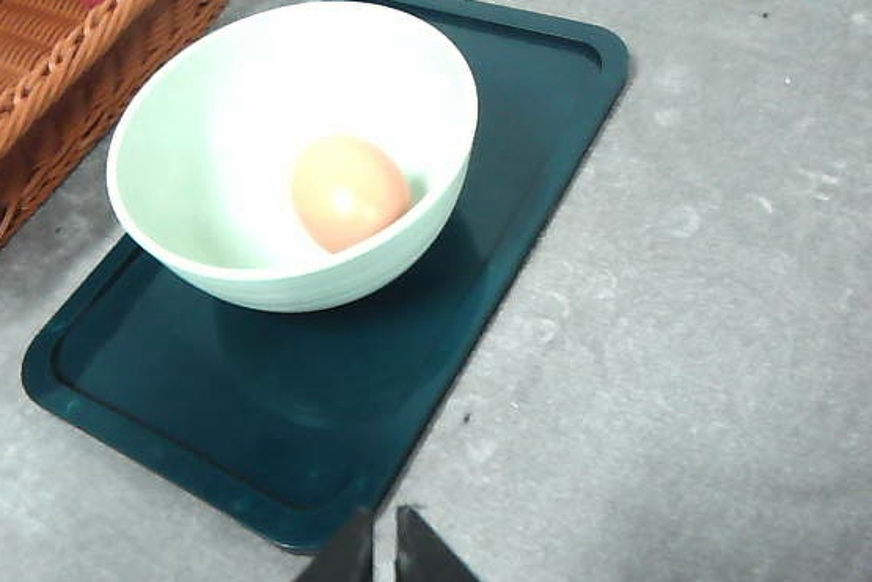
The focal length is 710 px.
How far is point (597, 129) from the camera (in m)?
0.303
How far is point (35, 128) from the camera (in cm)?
31.0
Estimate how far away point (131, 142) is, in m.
0.260
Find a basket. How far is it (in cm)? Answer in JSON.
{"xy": [52, 68], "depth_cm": 29.0}
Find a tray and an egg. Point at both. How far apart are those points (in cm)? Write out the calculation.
Tray: pixel (286, 419), depth ≈ 26.2 cm
Egg: pixel (349, 189), depth ≈ 26.3 cm
Difference in the image plane ≈ 8.8 cm
Depth difference = 26.3 − 26.2 = 0.1 cm
Total distance = √(difference in the image plane² + depth difference²) = √(8.8² + 0.1²) = 8.8 cm
